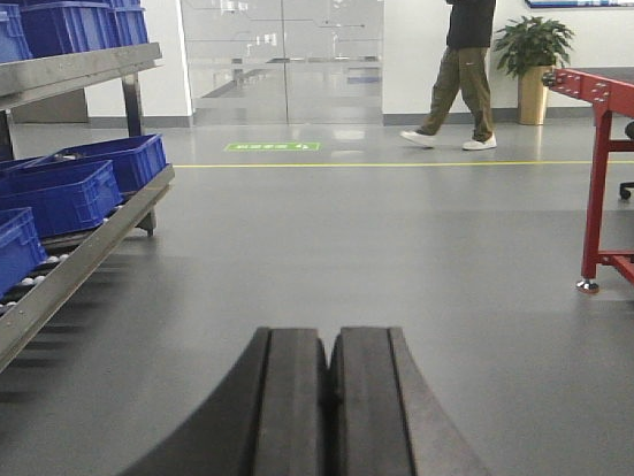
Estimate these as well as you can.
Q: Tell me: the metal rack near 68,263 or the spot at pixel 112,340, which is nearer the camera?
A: Closer: the metal rack near 68,263
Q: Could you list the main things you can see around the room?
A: Blue bins, metal rack, red-framed table, potted plant, person walking, gripper fingers, grey floor
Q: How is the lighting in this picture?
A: The scene is brightly and fairly evenly lit, with soft reflections on the floor.
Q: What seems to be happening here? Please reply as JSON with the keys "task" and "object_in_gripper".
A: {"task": "no handling task is evident; the gripper faces an open floor", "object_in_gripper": null}
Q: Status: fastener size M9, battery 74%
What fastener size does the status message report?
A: The status message reports a fastener size of M9.
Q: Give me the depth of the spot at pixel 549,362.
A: I'd say 1.73 m.
